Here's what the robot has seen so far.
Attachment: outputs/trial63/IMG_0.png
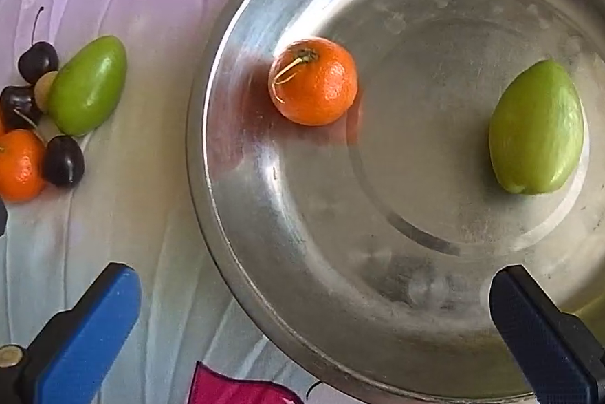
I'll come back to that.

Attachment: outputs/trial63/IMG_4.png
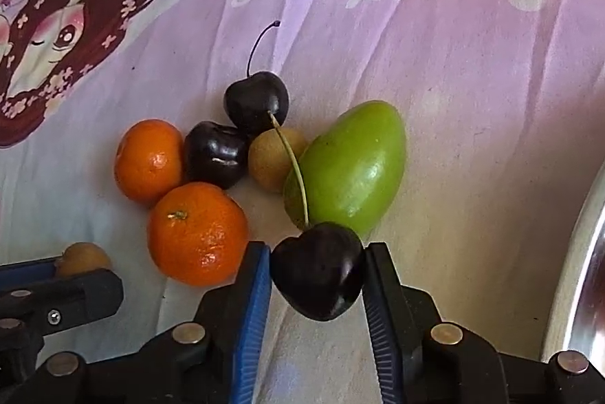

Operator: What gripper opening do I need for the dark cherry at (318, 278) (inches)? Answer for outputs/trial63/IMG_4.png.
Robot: 1.1 inches
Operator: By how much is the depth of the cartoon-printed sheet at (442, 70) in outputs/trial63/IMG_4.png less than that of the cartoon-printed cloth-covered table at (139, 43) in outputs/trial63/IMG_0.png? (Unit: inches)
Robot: 1.9 inches
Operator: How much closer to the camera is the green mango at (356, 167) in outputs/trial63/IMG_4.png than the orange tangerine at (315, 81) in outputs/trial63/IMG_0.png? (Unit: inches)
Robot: 1.0 inches
